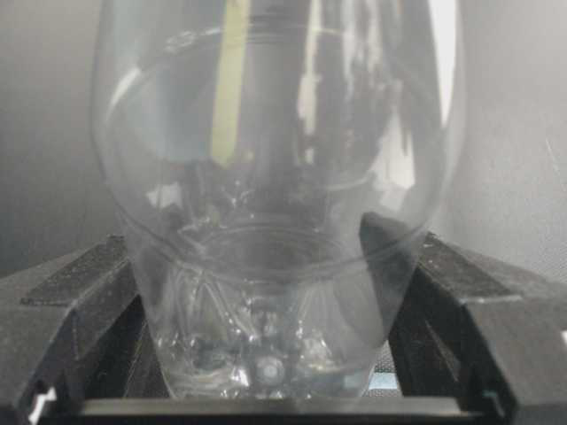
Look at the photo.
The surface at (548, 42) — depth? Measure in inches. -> 8.2 in
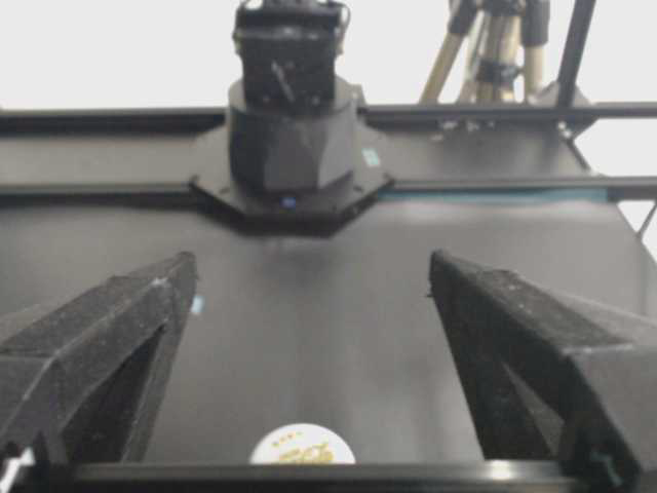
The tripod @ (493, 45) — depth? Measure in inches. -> 29.7 in
